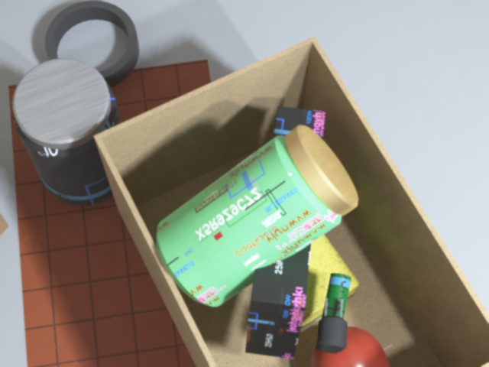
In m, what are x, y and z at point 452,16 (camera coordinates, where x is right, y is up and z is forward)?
(0.219, 0.175, 0.991)

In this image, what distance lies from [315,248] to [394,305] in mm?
93

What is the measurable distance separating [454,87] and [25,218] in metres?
0.446

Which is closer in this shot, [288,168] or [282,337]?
[288,168]

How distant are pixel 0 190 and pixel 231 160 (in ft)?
0.739

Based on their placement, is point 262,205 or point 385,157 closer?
point 262,205

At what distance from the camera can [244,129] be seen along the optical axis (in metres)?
0.871

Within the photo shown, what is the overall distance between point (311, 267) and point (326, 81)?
17.0 cm

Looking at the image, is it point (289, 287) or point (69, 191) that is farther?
point (69, 191)

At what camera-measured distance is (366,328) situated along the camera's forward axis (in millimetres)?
860

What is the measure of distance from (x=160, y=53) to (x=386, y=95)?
0.772 ft

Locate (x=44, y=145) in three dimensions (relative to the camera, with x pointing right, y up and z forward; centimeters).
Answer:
(-16.6, 3.1, 78.6)

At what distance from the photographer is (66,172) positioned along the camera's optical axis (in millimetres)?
825

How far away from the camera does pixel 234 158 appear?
3.015 feet

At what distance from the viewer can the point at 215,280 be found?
696 millimetres

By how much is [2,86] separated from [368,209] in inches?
15.46

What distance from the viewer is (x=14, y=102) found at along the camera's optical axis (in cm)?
79.0

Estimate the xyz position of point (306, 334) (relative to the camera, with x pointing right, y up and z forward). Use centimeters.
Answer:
(5.6, -13.7, 85.8)

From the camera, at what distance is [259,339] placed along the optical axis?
2.420 feet

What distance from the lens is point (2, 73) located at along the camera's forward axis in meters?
0.962

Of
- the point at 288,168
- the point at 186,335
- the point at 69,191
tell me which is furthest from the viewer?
the point at 69,191

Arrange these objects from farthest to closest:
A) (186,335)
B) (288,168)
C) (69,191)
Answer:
1. (69,191)
2. (186,335)
3. (288,168)

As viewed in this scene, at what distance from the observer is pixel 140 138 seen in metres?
0.782
